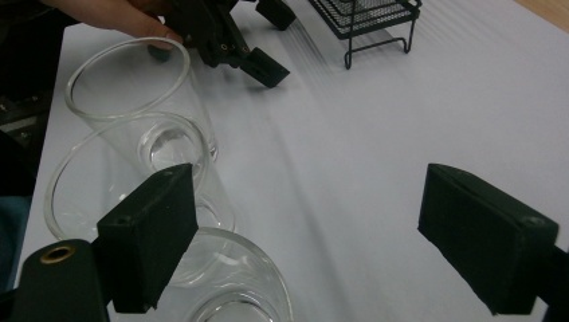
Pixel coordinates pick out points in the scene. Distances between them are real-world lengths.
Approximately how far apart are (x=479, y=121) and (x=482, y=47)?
0.327 ft

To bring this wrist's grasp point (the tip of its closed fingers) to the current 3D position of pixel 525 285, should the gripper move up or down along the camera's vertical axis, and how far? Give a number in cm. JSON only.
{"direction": "down", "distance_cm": 2.1}

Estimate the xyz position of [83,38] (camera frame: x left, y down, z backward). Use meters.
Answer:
(0.257, -0.158, -0.372)

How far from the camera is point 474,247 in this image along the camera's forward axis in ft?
0.243

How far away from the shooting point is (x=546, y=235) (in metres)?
0.060

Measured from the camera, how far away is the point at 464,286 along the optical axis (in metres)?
0.165

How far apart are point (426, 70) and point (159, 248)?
0.908ft

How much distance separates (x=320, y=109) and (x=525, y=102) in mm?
167

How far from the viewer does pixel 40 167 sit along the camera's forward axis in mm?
250

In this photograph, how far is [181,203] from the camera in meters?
0.084

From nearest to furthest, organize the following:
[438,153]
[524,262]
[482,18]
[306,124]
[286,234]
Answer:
[524,262] < [286,234] < [438,153] < [306,124] < [482,18]

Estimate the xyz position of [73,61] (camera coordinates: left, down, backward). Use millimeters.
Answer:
(250, -118, -343)

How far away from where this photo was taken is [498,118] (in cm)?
23.0

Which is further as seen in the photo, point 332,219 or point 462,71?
point 462,71

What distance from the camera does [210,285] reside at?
17.8cm

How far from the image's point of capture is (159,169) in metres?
0.222

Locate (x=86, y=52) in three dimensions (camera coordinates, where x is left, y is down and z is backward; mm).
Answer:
(239, -130, -350)

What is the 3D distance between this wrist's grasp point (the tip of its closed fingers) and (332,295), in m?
0.094

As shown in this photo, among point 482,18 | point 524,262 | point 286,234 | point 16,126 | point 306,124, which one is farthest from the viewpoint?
point 16,126

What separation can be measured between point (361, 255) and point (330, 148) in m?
0.085

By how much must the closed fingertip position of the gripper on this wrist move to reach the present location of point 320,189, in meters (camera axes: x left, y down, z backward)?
(-0.017, 0.014, -0.097)

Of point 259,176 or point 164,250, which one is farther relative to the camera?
point 259,176

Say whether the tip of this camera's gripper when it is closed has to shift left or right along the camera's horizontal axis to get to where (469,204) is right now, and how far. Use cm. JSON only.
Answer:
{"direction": "right", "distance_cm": 3.9}

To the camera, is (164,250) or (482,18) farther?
(482,18)

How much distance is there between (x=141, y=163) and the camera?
0.708 feet

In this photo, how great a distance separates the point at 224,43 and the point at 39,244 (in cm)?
20.1

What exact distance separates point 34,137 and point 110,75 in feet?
5.170
